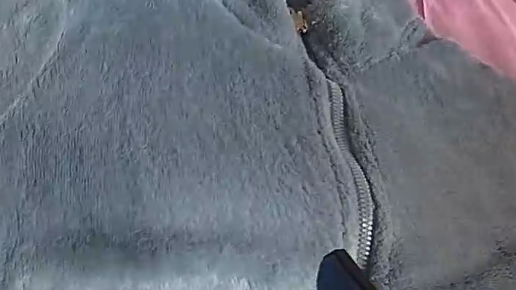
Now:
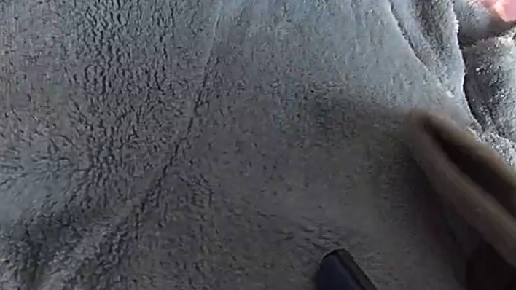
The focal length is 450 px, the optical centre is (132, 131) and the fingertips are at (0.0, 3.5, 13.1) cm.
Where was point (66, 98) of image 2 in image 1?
out of view
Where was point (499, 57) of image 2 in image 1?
[332, 7]
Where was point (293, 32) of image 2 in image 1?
[125, 28]
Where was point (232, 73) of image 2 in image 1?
[70, 64]
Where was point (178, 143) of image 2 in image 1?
[17, 107]
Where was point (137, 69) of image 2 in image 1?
out of view
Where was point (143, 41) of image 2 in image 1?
[1, 54]
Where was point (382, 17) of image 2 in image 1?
[206, 0]
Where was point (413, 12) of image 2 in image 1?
out of view
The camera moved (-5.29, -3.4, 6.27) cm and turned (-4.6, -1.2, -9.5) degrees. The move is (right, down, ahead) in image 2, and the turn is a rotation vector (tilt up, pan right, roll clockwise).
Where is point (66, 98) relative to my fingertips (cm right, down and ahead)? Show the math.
Same point in image 1: out of view, so can't triangulate
Estimated depth ≈ 11.7 cm
Right of the camera = (x - centre x) * depth / focal length = (66 - 132) * 11.7 / 450 = -1.7 cm
Down from the camera = (y - centre y) * depth / focal length = (98 - 131) * 11.7 / 450 = -0.9 cm
From the fingertips = (right, down, depth) - fingertips = (-1.7, -0.9, 11.7) - (0.0, 3.5, 13.1) = (-1.7, -4.4, -1.4) cm
Between the fingers? no
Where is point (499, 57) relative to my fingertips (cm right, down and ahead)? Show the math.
Same point in image 1: (332, 7)
Lens distortion: too large to triangulate
Estimated depth ≈ 17.3 cm
Right of the camera ≈ 19.1 cm
Down from the camera ≈ -3.9 cm
From the fingertips = (right, down, depth) - fingertips = (19.1, -3.9, 17.3) - (0.0, 3.5, 13.1) = (19.1, -7.4, 4.2) cm
Between the fingers? no
